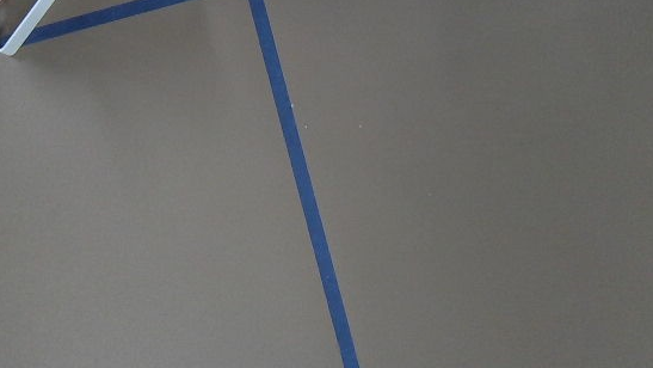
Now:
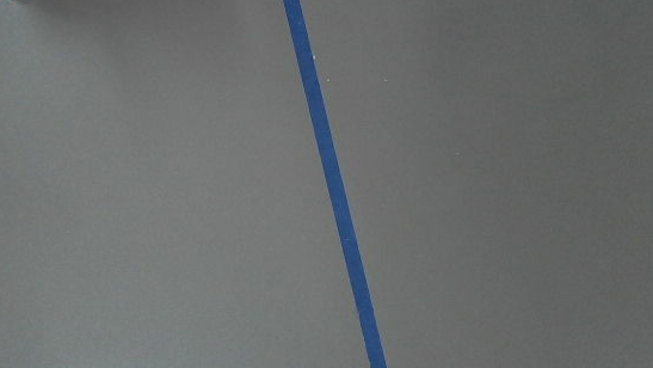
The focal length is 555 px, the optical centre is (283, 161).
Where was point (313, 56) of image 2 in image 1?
[291, 105]
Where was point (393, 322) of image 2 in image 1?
[372, 355]
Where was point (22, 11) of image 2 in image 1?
[18, 67]
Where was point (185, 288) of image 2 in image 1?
[174, 326]
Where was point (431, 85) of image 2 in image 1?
[402, 130]
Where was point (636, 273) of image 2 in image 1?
[602, 304]
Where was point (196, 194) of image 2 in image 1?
[183, 235]
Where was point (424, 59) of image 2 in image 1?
[395, 105]
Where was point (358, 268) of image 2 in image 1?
[338, 304]
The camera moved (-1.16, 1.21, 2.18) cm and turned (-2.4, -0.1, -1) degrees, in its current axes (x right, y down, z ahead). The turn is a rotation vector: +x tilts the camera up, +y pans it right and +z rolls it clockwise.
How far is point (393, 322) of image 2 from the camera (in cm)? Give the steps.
Match in image 1: (372, 355)
Lens distortion: small
Without the rotation = (372, 355) rotated by (2.4, 0.1, 1) degrees = (369, 331)
Shift in x = 369 − 393 = -24 px
Pixels from centre = 369 − 283 = 86 px
Depth = (focal length × move right − pixels from centre × move ahead) / shift = (555 × (-1.16) − 86 × 2.18) / (-24) = (-643.8 − 187.48) / (-24) = -831.28 / (-24) = 34.6 cm
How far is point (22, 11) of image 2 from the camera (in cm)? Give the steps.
Match in image 1: (18, 67)
Lens distortion: small
Without the rotation = (18, 67) rotated by (2.4, 0.1, 1) degrees = (19, 38)
Shift in y = 38 − 11 = 27 px
Pixels from centre = 38 − 161 = -123 px
Depth = (focal length × move down − pixels from centre × move ahead) / shift = (555 × 1.21 − (-123) × 2.18) / 27 = (671.55 − (-268.14)) / 27 = 939.69 / 27 = 34.8 cm
